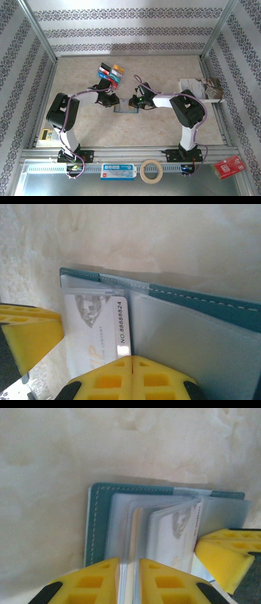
How should I move — left/right, up/down — so the gripper aims at the silver-white credit card at pixel x=98, y=327, in mm? left 21 mm; up 13 mm
How much farther forward along the approach axis is the silver-white credit card at pixel x=98, y=327 than the fingertips, in mm? 19 mm
